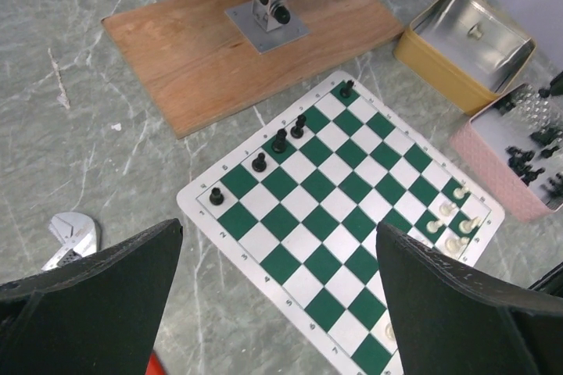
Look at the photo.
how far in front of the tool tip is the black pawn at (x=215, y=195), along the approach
6.4 inches
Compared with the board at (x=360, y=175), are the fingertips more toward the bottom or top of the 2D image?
bottom
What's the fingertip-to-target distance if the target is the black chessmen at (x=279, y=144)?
12.3 inches
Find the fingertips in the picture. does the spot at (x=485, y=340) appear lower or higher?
lower
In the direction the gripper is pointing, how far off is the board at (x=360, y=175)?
9.2 inches
